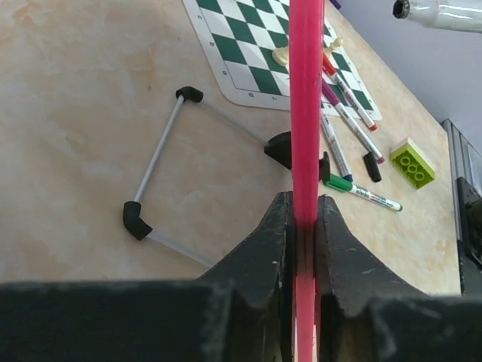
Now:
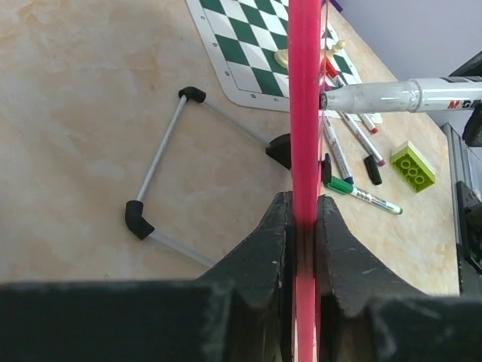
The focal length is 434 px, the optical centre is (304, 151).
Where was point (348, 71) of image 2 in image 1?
[347, 68]
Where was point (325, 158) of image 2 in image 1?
[324, 156]
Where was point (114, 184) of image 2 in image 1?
[112, 185]
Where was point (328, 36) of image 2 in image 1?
[326, 33]
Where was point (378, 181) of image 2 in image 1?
[378, 178]
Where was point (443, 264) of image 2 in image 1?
[444, 260]
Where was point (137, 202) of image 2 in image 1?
[135, 203]
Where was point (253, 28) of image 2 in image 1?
[250, 27]
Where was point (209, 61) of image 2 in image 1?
[206, 61]
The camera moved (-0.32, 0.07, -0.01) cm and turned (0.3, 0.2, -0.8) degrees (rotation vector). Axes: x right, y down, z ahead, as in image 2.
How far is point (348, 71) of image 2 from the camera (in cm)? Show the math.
In image 1: (347, 68)
Lens distortion: small
Corrected for the turn = (347, 68) rotated by (-0.3, -0.2, 0.8) degrees = (347, 71)
Parallax in x = 347 − 348 = -1 px, too small to triangulate
Depth ≈ 69.7 cm
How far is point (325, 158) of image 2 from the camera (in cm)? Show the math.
In image 1: (324, 156)
Lens distortion: small
Corrected for the turn = (324, 156) rotated by (-0.3, -0.2, 0.8) degrees = (322, 159)
Parallax in x = 322 − 325 = -3 px, too small to triangulate
Depth ≈ 47.5 cm
